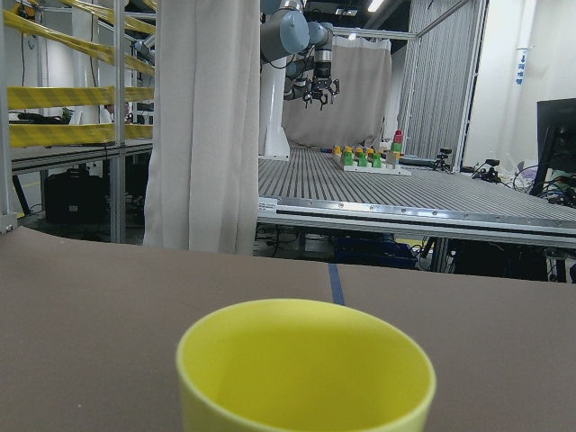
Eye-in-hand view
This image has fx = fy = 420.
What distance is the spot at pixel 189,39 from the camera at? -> 92.4 cm
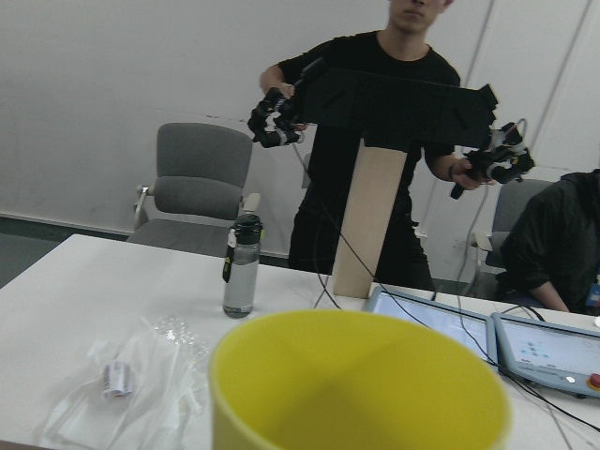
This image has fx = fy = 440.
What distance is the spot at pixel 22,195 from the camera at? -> 236.8 cm
